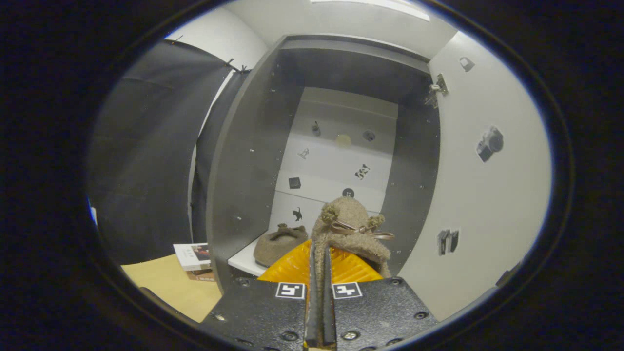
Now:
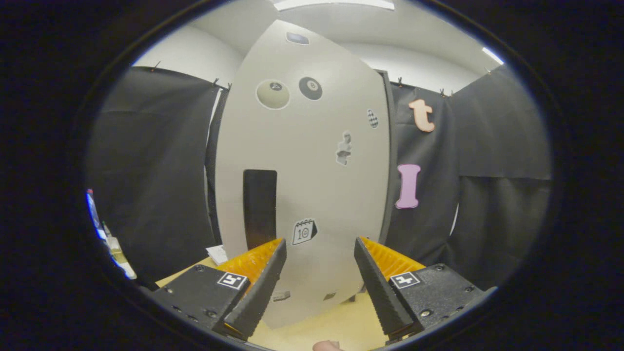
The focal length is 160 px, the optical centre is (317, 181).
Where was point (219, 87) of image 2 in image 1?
[232, 68]
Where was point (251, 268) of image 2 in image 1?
on the gripper
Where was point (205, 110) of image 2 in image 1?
[211, 89]
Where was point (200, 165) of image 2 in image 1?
[190, 146]
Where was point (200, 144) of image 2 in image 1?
[196, 124]
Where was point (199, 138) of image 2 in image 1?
[197, 117]
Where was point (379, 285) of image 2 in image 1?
on the gripper
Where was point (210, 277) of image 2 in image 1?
on the gripper
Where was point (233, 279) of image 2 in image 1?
on the gripper
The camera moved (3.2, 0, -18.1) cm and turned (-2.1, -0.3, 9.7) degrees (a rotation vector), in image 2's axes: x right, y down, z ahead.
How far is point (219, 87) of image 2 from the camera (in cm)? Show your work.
Match in image 1: (232, 68)
Lens distortion: too large to triangulate
Depth by eye ≈ 93.1 cm
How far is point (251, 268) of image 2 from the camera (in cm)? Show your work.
Match in image 1: it moves with the camera, so can't triangulate
Depth by eye ≈ 9.7 cm
